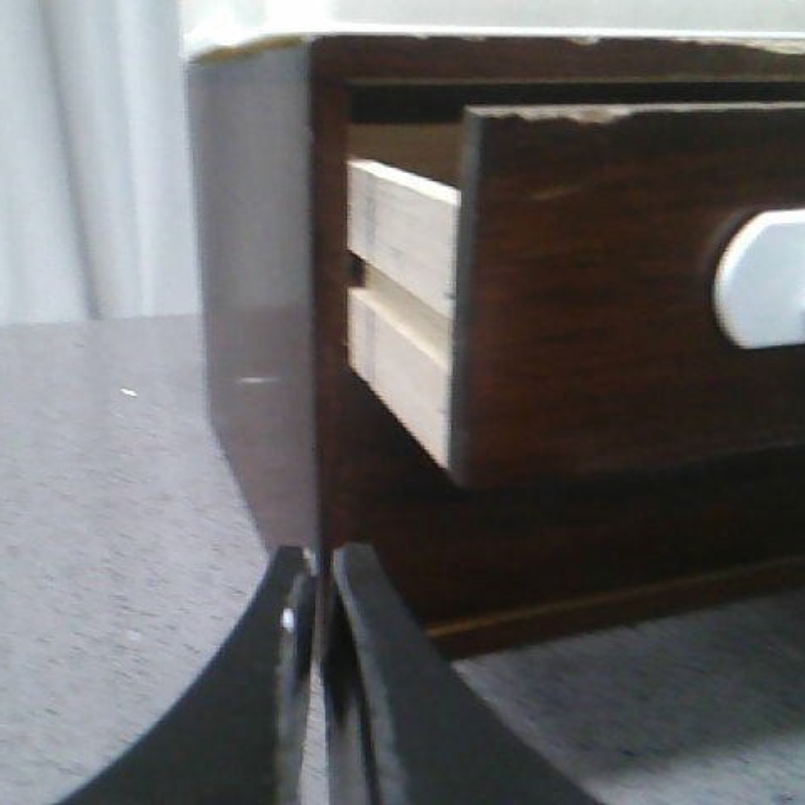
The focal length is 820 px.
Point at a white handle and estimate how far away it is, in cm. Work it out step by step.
Location: (787, 277)
Edge pixels: (783, 210), (793, 344)
Apparent size = √((793 − 783)² + (344 − 210)²) = 134 px
Actual size ≈ 2.9 cm
Distance from the camera = focal length × actual size / apparent size = 820 × 2.9 / 134 = 17.7 cm
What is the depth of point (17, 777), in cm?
25.1
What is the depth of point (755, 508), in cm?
31.5
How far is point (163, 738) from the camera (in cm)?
6.9
